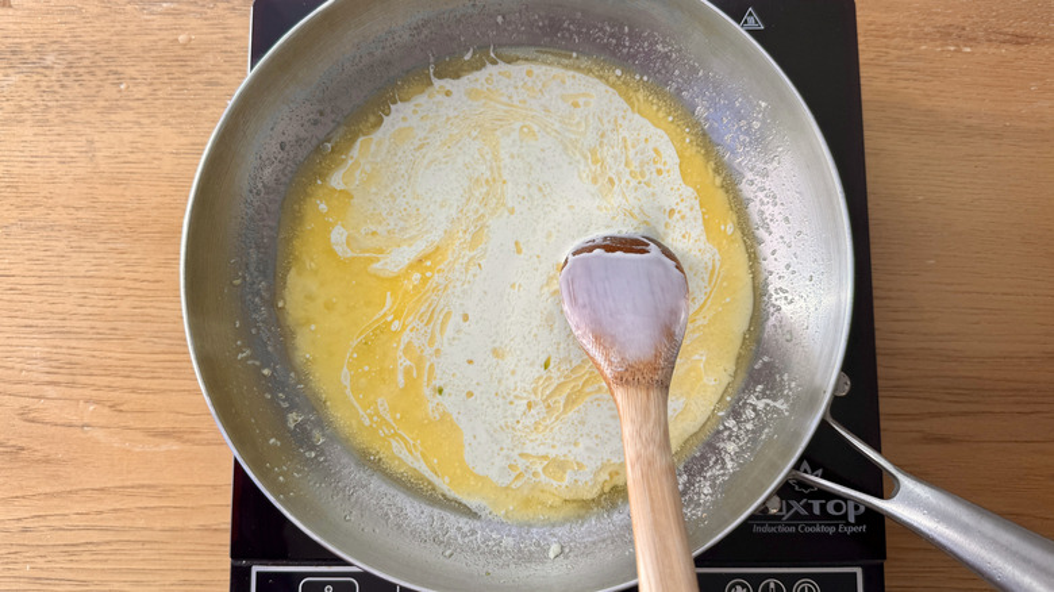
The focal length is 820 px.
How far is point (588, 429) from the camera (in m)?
0.37
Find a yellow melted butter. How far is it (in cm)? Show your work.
Pixel: (497, 261)
Opposite edges: (372, 460), (631, 75)
Apparent size = √((631 − 372)² + (460 − 75)²) = 464 px
Actual size ≈ 21.0 cm
Depth = focal length × actual size / apparent size = 820 × 21.0 / 464 = 37.1 cm
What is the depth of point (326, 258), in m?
0.37
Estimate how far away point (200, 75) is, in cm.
37.8
